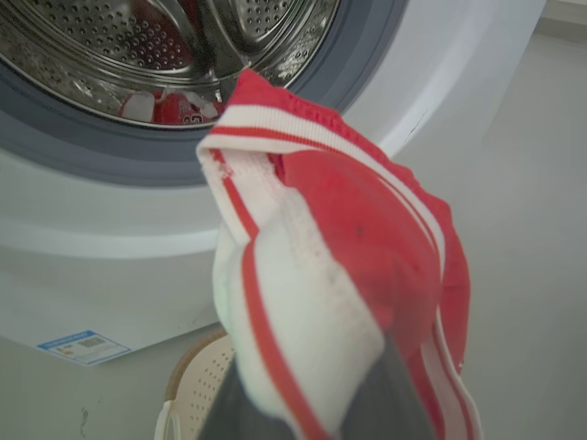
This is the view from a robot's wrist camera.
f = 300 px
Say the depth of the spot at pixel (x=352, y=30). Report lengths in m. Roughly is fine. Maybe 0.25 metres.
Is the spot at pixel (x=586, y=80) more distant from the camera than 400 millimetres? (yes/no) yes
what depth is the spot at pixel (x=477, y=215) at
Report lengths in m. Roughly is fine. Roughly 0.62 metres from the viewpoint.
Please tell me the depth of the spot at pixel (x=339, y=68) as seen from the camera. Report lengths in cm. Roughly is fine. The camera is 27 centimetres from the spot at pixel (x=339, y=68).
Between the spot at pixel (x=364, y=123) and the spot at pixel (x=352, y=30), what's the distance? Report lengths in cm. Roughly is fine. Close to 9 centimetres.
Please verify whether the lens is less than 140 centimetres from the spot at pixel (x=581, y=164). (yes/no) yes
